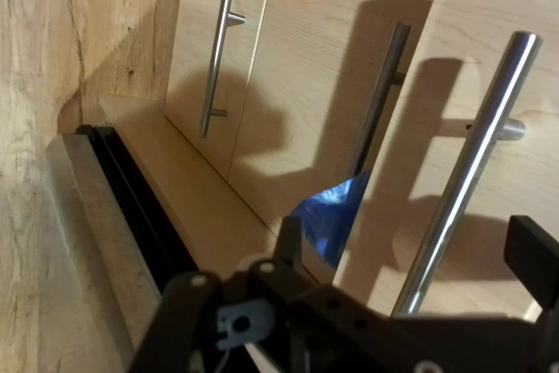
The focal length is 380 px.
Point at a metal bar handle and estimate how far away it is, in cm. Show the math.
Position in the image: (525, 43)
Opposite edges: (453, 169), (478, 180)
Size in pixels = sqrt((478 - 453)^2 + (180 - 169)^2) = 27 px
Actual size ≈ 1.1 cm
Distance = focal length * actual size / size in pixels = 380 * 1.1 / 27 = 15.5 cm
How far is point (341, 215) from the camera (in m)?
0.28
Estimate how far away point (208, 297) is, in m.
0.10
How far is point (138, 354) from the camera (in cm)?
8.2
